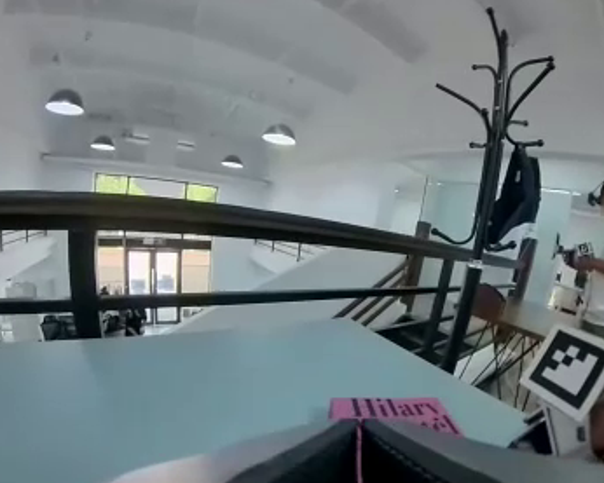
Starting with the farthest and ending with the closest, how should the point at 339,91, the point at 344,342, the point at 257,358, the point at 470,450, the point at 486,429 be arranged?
the point at 339,91
the point at 344,342
the point at 257,358
the point at 486,429
the point at 470,450

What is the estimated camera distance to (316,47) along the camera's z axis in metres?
3.549

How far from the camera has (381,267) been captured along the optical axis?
9.782 ft

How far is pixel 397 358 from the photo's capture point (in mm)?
503

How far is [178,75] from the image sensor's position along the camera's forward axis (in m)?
4.359

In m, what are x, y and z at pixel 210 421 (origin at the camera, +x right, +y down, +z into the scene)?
(-0.130, 0.227, 0.294)

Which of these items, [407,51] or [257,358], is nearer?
[257,358]

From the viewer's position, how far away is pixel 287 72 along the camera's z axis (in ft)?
13.729

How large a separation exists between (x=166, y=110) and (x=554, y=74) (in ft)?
20.850

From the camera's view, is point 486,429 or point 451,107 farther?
point 451,107

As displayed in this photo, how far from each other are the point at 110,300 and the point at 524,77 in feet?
12.260

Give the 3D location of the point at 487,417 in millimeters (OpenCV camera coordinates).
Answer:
(297, 284, 298)

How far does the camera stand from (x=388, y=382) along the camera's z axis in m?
0.412

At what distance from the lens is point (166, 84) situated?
459.2cm

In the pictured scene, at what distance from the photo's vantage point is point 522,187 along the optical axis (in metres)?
0.563

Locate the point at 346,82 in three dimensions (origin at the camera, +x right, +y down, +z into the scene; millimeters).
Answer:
(657, -2730, 4224)

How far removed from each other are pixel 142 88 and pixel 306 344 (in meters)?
6.044

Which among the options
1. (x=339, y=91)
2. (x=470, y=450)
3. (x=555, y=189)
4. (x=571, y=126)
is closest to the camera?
(x=470, y=450)

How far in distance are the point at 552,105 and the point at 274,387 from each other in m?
3.354

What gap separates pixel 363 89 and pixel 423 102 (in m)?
1.300

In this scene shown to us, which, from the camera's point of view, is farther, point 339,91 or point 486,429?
point 339,91

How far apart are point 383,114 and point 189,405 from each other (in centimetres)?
444.5

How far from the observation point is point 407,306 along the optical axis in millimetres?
3188
